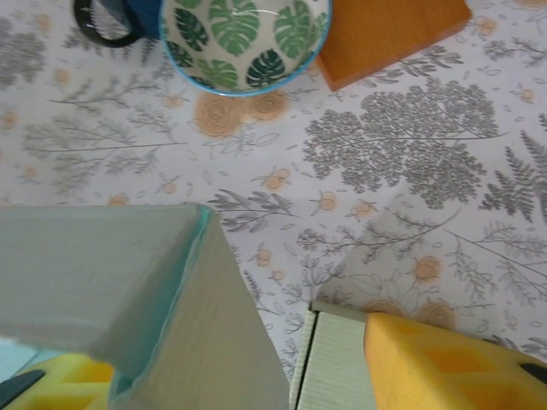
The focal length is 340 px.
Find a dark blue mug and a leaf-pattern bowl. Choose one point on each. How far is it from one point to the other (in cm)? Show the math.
Dark blue mug: at (138, 14), depth ≈ 26.0 cm
Leaf-pattern bowl: at (236, 47), depth ≈ 28.1 cm
Offset in the image plane ≈ 7.7 cm
Depth offset = 28.1 − 26.0 = 2.1 cm
Distance = √(offset in the image plane² + depth offset²) = √(7.7² + 2.1²) = 8.0 cm
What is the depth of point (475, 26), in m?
0.274
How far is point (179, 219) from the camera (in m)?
0.061
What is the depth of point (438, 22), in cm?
25.9
